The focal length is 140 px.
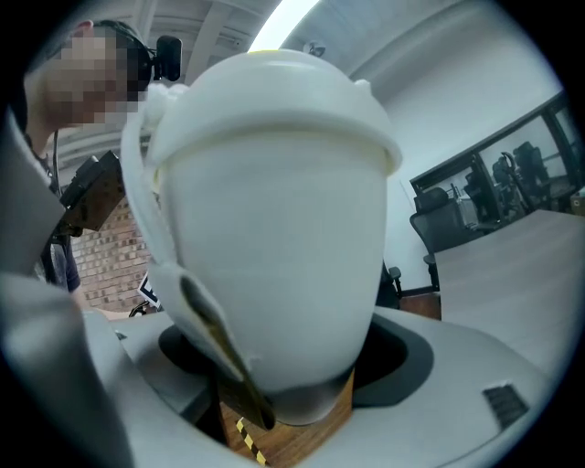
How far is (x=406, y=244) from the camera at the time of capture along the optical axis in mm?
1342

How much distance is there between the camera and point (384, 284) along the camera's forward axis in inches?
46.45

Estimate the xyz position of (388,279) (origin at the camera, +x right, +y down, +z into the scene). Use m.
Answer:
(0.950, 0.454, 1.157)

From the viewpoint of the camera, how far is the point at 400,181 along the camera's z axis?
49.78 inches

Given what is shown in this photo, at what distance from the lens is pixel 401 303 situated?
1331mm

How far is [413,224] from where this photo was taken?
1.032m

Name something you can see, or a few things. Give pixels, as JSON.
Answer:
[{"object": "jug", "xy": [274, 210]}]

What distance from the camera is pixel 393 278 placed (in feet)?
2.773

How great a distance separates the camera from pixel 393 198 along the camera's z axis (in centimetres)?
136.8

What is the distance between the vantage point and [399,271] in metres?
0.872
